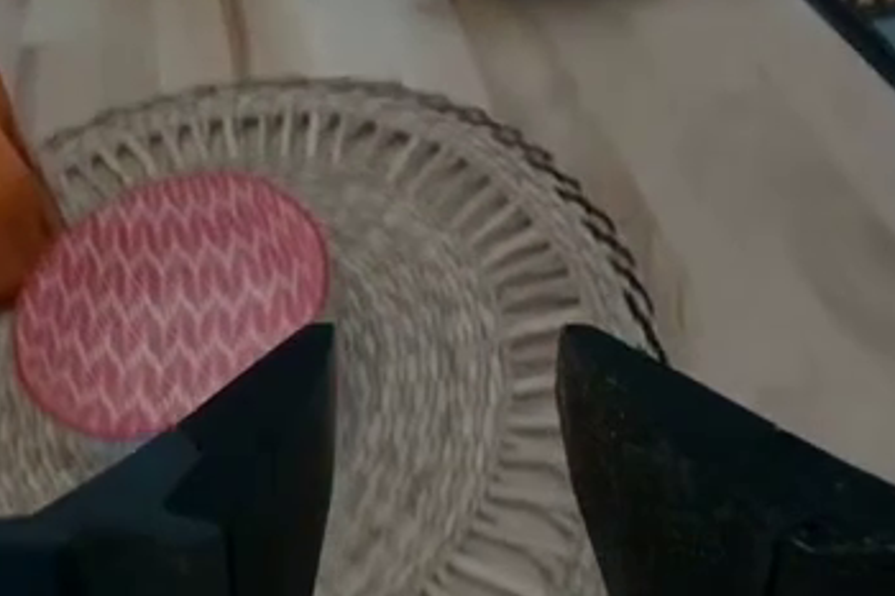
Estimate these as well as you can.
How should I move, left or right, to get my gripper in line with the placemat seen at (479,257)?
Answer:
Right
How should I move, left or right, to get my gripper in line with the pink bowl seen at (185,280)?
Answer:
Left
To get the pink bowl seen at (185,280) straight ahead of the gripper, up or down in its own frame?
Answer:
Down
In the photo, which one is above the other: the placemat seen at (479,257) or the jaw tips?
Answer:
The placemat seen at (479,257)
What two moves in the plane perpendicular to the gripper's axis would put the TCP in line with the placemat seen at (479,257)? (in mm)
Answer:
Right 31 millimeters, down 87 millimeters
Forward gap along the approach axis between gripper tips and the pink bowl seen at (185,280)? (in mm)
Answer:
Around 193 millimeters
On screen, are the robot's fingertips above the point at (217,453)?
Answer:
Yes
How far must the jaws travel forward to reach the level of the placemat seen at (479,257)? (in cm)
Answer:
Around 25.5 centimeters
